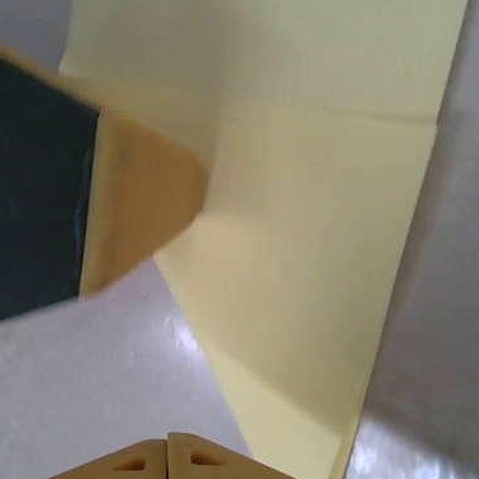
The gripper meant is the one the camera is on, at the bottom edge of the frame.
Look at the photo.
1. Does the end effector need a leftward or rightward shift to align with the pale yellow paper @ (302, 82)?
Right, no doubt.
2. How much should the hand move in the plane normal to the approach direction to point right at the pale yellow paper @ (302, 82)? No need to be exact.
Go 3 cm right and 6 cm up.
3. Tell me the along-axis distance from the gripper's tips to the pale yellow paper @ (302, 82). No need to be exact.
5 cm more.
